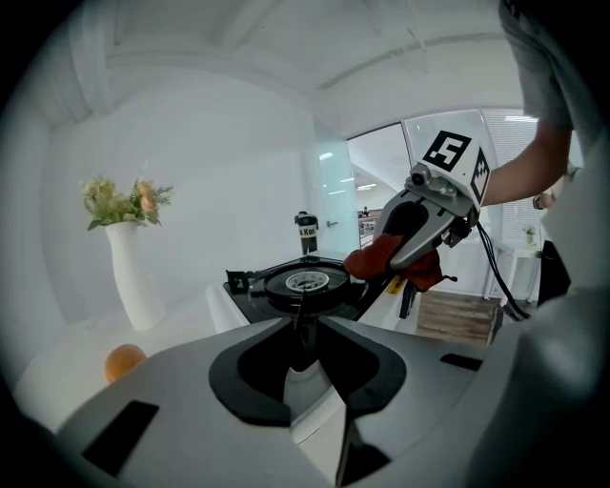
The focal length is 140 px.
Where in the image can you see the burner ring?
[307,281]

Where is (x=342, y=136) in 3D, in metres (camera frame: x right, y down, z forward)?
(0.568, -1.634, 1.805)

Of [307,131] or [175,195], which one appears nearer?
[175,195]

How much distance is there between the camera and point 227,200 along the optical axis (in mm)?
927

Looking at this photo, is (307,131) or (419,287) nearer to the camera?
(419,287)

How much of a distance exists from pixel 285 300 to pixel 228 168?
3.639ft

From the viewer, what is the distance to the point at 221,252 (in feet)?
3.034

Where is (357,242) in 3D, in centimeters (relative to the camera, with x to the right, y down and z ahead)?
(84.6, -6.0, 219.9)

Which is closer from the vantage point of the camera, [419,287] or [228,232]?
[419,287]

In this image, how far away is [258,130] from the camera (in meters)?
1.015

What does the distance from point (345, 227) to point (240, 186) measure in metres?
1.421

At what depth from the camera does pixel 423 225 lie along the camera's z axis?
147 mm

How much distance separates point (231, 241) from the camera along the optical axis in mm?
969

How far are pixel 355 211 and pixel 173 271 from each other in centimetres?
219.4

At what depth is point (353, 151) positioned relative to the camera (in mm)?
2037

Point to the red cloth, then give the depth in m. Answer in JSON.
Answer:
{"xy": [380, 259], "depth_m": 0.165}

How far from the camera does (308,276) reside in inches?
9.09

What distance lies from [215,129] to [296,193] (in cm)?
88.0

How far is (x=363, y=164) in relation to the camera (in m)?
2.149
